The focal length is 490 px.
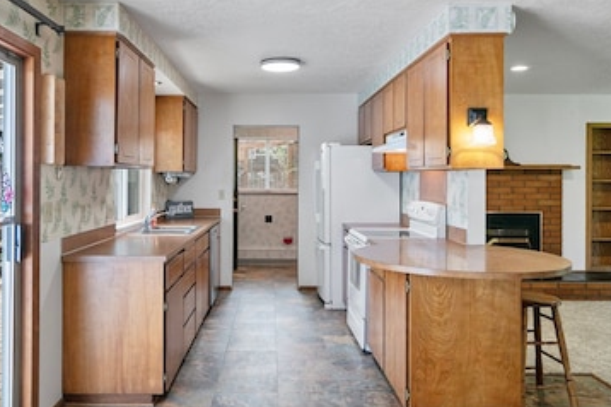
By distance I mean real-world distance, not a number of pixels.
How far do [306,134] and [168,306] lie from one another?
11.3 ft

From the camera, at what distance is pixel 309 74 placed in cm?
481

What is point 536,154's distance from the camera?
6.19m

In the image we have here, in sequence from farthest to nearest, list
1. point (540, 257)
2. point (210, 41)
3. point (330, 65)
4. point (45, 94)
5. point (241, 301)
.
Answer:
point (241, 301) > point (330, 65) > point (210, 41) > point (540, 257) > point (45, 94)

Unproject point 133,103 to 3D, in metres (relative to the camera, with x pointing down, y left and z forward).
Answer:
(-0.67, 1.15, 3.13)

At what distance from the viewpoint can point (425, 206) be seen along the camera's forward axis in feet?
13.0

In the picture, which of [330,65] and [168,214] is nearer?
[330,65]

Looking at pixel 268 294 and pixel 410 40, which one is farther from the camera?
pixel 268 294

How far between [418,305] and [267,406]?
106 centimetres

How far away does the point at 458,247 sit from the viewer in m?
3.34

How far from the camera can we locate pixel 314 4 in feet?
9.40

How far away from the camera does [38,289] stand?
2.46 metres

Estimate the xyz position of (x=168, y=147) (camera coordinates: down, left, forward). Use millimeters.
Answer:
(-575, 1422, 4890)

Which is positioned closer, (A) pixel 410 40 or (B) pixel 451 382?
(B) pixel 451 382

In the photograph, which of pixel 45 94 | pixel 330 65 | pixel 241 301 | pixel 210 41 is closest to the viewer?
pixel 45 94

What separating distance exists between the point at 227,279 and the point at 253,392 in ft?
9.49

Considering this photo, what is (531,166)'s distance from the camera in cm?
590

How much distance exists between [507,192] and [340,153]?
2306mm

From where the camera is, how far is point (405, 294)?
110 inches

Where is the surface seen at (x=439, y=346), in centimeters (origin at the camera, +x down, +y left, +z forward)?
(76, -71, 274)

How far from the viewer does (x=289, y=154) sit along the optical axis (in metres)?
8.07

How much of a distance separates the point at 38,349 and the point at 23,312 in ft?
0.75

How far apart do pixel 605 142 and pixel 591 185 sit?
607 mm
